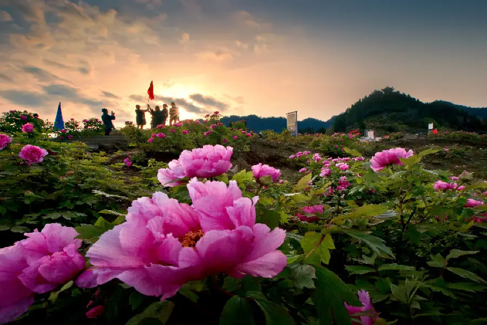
(1) how long is the dark pink flower at 185,241
(A) 27 centimetres
(B) 18 centimetres
Solution: B
(2) How do the dark pink flower at 185,241 and the green leaf at 364,212 compare, which is closer to the camera?
(A) the green leaf
(B) the dark pink flower
Solution: B
(3) Along the viewing direction, how far away is the serrated green leaf at 371,242?
(A) 14 centimetres
(B) 23 centimetres
(C) 40 centimetres
(D) 70 centimetres
Solution: C
